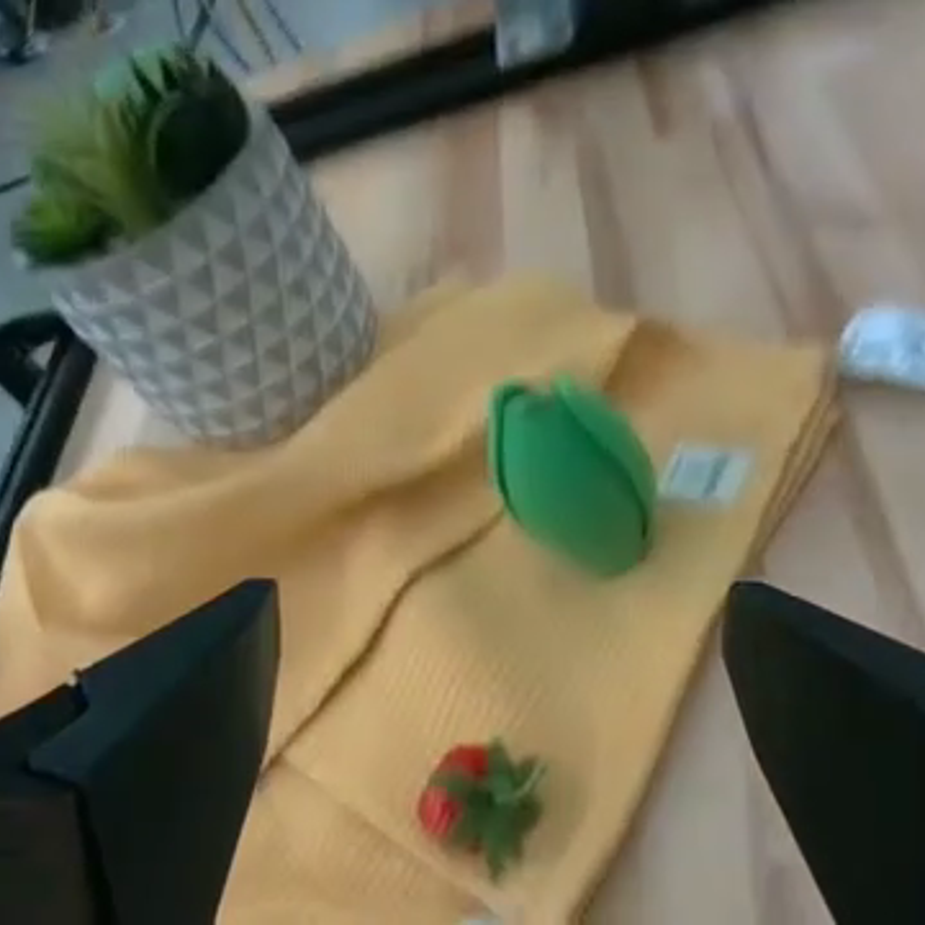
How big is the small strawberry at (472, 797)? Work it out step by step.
Physical size ≈ 3.6 cm
Edge pixels: (430, 776), (534, 828)
Size in the image = √((534 - 430)² + (828 - 776)²) = 116 px
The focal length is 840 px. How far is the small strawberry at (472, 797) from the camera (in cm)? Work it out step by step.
Depth = focal length × physical size / size in the image = 840 × 3.6 / 116 = 26.1 cm
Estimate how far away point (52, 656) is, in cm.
35.7
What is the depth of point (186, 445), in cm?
43.6
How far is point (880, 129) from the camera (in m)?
0.406
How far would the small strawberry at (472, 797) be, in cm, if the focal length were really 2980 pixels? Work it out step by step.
Depth = focal length × physical size / size in the image = 2980 × 3.6 / 116 = 92.5 cm
